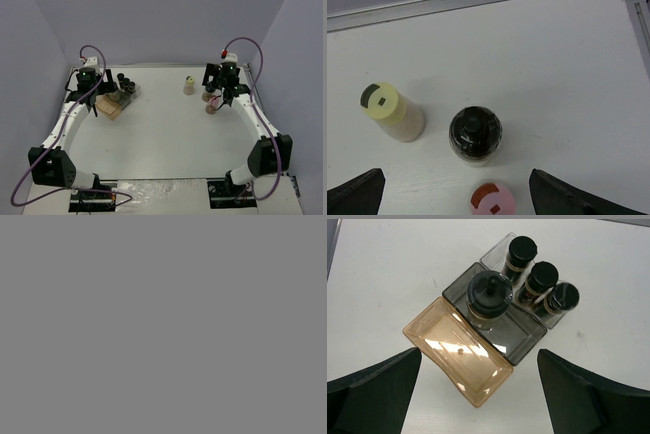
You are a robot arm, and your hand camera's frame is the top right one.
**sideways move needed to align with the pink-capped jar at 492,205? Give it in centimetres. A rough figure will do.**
4cm to the right, roughly.

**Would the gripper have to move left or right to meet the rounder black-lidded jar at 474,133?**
I'm going with right.

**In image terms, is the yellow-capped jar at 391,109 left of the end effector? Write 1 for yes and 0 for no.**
1

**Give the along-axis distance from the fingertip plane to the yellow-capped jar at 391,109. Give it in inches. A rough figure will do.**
5in from the fingertips.

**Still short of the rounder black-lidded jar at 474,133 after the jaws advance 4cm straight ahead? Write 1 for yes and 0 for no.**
1

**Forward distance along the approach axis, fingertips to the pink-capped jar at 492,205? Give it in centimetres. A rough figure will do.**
3cm more.

